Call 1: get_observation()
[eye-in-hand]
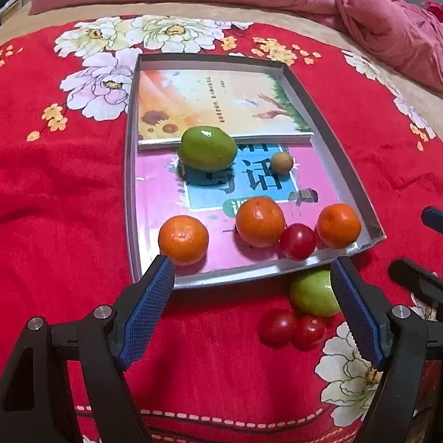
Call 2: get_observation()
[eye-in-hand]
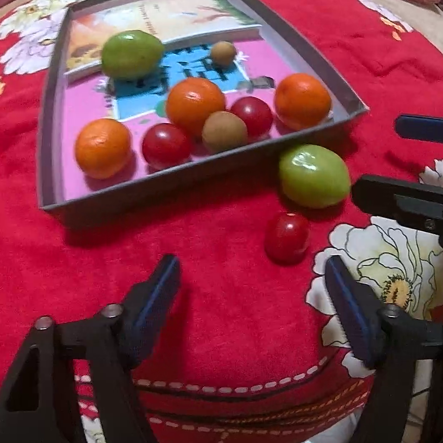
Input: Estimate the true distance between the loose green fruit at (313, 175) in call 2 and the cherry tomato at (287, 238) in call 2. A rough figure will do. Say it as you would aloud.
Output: four centimetres
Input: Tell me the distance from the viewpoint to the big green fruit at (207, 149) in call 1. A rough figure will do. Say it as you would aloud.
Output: twenty-two centimetres
